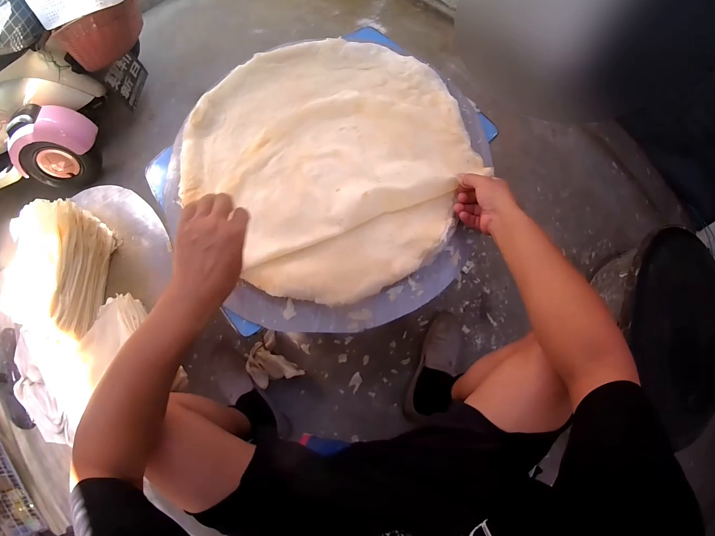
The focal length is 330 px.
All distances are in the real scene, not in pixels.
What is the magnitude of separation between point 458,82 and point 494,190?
2.388 ft

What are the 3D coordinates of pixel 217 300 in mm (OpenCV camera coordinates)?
(-153, 38, 337)

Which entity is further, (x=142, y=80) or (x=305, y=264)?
(x=142, y=80)

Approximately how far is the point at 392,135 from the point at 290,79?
223mm

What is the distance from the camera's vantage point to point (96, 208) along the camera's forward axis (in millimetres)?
572

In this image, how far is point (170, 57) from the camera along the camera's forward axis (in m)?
1.014

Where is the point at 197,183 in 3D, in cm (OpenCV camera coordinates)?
(-26.5, -13.3, 48.1)

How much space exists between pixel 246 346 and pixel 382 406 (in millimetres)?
366

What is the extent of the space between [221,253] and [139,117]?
1.021 m

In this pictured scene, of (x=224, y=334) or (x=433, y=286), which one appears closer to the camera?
(x=433, y=286)

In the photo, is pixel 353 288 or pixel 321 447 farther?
pixel 321 447

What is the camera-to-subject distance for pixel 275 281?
18.49 inches

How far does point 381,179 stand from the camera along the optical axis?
48.5cm

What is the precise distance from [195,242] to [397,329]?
57.4cm

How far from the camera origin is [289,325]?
0.486 metres

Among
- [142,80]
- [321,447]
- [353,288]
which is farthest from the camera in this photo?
[142,80]

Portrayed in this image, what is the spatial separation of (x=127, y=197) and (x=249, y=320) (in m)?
0.413

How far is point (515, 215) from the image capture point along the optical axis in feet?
1.279

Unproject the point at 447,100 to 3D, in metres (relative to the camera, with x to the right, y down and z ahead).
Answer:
(0.168, -0.306, 0.533)

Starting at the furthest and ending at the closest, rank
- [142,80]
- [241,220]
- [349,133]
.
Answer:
[142,80]
[349,133]
[241,220]

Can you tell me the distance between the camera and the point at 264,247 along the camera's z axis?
0.471 meters

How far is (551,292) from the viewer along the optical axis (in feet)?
1.029

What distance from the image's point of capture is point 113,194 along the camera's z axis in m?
0.578
